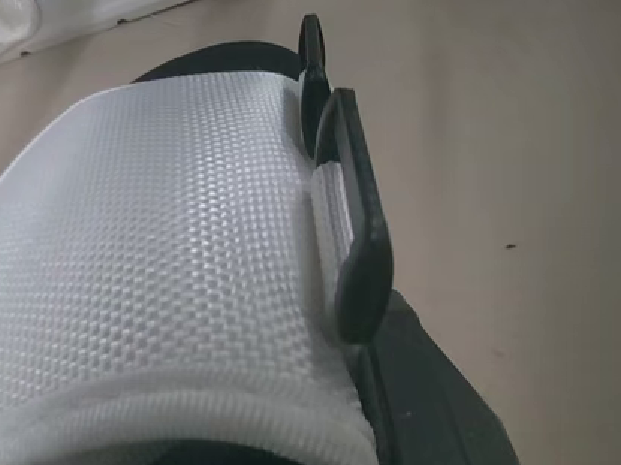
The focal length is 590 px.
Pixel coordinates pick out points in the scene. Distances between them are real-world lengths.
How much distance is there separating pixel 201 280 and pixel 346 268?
0.02 metres

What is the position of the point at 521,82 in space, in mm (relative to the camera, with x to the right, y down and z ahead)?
(59, -42, 171)

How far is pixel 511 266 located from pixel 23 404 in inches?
4.12

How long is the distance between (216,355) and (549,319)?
0.283ft

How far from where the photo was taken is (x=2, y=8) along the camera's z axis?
255mm

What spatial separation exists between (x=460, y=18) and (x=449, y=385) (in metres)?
0.16

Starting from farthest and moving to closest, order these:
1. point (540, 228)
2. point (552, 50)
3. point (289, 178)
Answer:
point (552, 50) > point (540, 228) > point (289, 178)

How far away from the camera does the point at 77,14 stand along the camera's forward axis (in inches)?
10.32

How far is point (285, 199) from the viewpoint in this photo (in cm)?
7.9

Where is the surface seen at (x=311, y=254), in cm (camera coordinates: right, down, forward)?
(0.0, 0.3, 7.1)

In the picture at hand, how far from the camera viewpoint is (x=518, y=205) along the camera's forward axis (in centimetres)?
14.3

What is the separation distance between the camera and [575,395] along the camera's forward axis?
11.0cm

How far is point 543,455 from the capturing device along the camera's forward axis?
0.10 metres

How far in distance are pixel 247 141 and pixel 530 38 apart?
4.90 inches

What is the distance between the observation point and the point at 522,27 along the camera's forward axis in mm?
187

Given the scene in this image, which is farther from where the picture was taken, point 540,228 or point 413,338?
point 540,228

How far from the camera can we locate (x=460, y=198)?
0.15m

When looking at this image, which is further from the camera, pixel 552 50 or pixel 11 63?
pixel 11 63

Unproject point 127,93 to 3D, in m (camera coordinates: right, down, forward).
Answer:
(-0.038, -0.029, 0.122)

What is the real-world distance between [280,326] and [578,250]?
3.62 inches

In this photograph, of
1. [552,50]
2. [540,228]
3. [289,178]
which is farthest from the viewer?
[552,50]

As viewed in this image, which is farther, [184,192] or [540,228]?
[540,228]

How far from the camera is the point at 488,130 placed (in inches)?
6.36
